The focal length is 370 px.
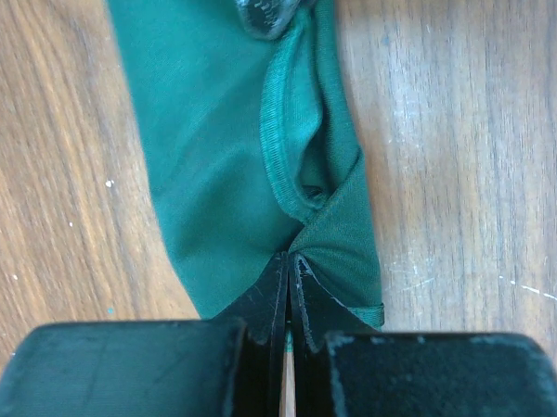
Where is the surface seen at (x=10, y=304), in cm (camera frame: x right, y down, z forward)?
(-14.2, 5.1, 19.5)

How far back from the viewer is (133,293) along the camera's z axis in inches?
7.04

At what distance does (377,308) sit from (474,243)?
4.7 cm

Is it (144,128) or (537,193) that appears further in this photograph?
(144,128)

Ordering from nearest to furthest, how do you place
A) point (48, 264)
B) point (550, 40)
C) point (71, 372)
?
point (71, 372), point (550, 40), point (48, 264)

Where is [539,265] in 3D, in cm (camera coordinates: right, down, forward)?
(10.4, 2.3, 13.9)

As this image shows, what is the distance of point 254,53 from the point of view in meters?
0.132

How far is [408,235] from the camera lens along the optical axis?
0.146m

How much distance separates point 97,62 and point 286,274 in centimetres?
11.8

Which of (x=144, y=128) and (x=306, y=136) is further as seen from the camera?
(x=144, y=128)

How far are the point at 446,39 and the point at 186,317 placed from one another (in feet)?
0.528

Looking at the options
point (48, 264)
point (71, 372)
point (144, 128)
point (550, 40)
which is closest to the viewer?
point (71, 372)

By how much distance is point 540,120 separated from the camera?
0.417 feet

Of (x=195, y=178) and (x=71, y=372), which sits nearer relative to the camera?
(x=71, y=372)

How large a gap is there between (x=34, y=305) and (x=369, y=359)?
214 millimetres

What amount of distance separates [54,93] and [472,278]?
7.61 inches

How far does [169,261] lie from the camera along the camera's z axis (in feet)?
0.531

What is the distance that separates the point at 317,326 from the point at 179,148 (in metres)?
0.101

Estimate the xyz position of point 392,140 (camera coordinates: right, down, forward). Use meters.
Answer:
(0.044, -0.026, 0.139)

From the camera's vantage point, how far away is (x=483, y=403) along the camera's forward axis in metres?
0.029

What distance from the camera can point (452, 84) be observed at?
0.130 metres

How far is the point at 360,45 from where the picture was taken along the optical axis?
13.3 cm

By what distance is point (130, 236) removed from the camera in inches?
6.73
